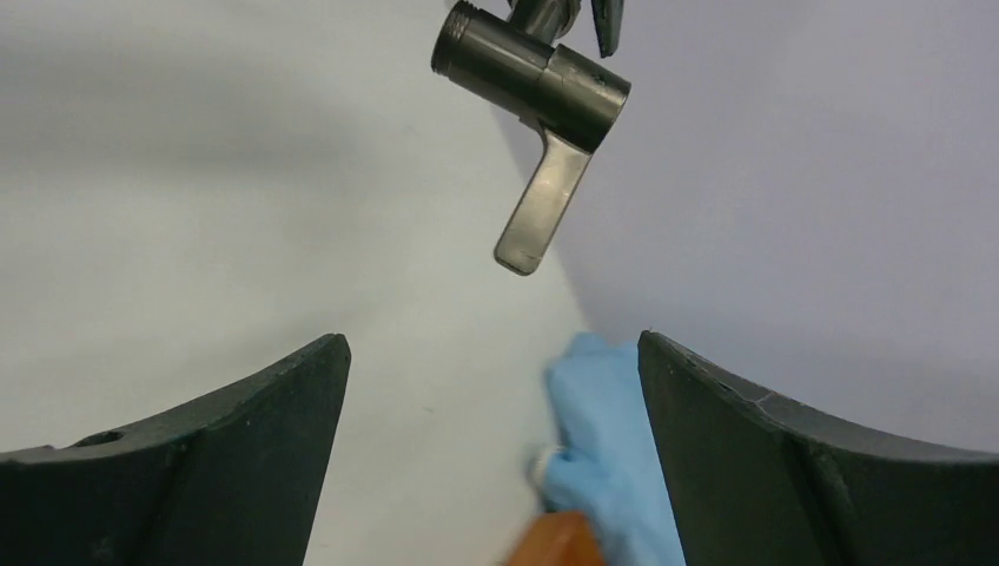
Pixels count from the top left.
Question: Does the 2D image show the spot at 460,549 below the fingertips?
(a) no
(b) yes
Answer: b

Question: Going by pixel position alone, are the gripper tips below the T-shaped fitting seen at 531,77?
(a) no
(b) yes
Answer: b

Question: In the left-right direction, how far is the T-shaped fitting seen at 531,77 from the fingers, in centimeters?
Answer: 1.3 centimeters to the right.

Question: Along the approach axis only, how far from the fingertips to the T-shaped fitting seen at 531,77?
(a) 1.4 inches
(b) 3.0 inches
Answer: b

